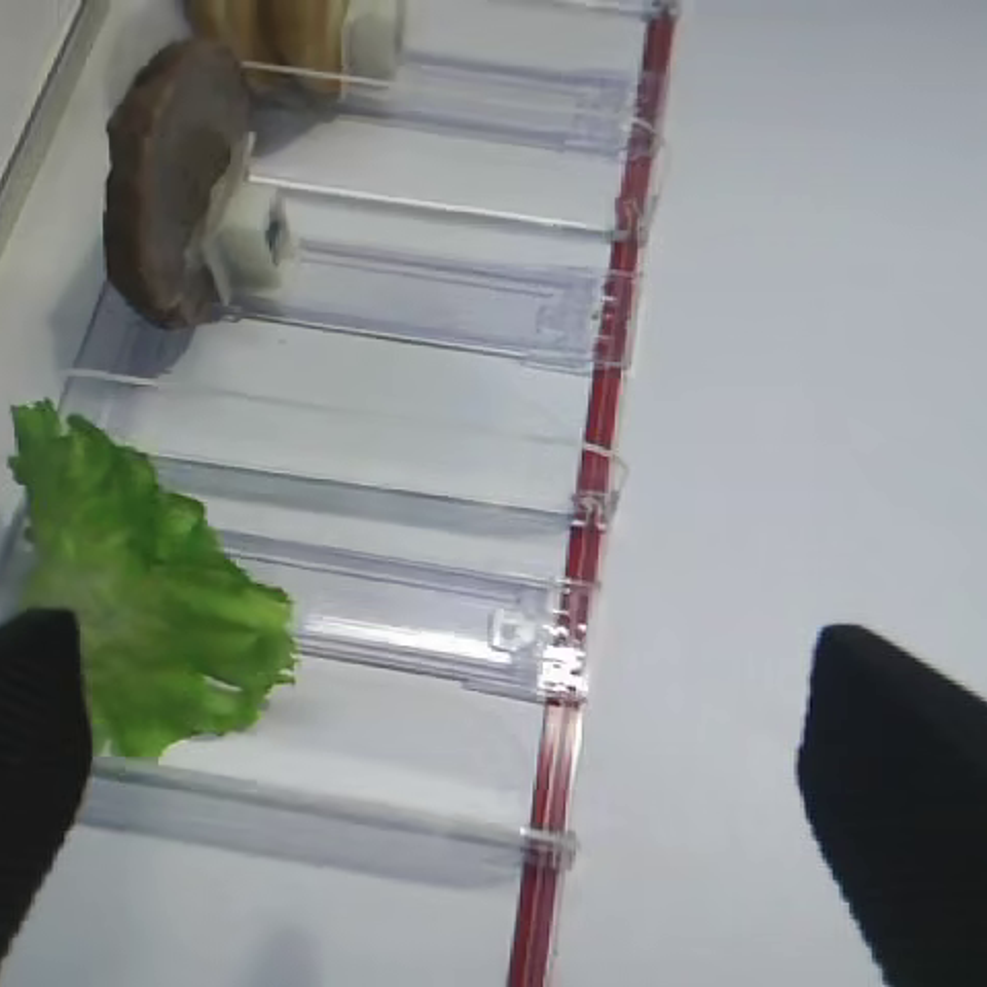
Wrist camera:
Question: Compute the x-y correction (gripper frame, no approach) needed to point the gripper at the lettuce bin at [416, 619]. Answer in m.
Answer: Left by 0.012 meters, then down by 0.096 meters.

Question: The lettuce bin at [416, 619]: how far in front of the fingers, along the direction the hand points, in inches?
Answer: Roughly 6.9 inches.

